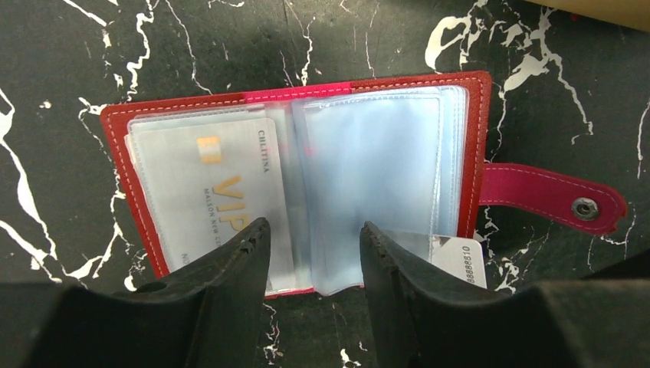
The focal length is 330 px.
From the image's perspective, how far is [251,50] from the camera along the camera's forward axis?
12.9 centimetres

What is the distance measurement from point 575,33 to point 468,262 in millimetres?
103

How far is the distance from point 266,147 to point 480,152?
94 mm

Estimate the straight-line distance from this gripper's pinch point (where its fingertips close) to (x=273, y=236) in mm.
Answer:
19

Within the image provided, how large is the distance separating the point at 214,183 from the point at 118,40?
6.5 cm

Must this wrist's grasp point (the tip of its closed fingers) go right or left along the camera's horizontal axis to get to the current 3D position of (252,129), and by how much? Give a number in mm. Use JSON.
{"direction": "left", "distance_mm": 24}

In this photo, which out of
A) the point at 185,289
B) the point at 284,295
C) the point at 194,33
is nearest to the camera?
the point at 185,289

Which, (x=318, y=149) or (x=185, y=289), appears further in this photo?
(x=318, y=149)

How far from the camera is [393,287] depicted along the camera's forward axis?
84 millimetres

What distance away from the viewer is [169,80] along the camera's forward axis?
0.431 feet

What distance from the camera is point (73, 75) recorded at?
12.9 centimetres

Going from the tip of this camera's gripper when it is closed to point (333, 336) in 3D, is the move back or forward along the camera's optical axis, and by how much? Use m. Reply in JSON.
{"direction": "forward", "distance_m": 0.044}

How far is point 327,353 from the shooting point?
0.20 m

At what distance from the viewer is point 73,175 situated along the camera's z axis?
0.14 meters

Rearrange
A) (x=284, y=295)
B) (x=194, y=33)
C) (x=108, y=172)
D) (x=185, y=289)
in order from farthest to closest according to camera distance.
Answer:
(x=284, y=295) → (x=108, y=172) → (x=194, y=33) → (x=185, y=289)

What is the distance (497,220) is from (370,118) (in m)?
0.09

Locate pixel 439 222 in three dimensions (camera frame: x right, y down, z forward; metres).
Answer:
(0.055, 0.016, 0.151)

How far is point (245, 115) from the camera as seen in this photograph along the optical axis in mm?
131

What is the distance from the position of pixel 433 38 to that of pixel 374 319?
0.11 metres

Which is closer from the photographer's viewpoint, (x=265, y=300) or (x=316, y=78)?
(x=316, y=78)

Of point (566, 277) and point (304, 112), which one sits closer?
point (304, 112)

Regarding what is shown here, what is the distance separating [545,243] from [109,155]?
8.58 inches

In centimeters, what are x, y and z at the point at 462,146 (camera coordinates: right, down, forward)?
(6.1, -1.8, 14.1)

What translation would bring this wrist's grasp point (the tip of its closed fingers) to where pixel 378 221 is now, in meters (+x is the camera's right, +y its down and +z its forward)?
(0.029, -0.002, 0.001)

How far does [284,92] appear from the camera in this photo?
13.3cm

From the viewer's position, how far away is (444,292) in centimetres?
7.1

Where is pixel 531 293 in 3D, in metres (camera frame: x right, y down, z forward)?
(0.023, 0.012, 0.036)
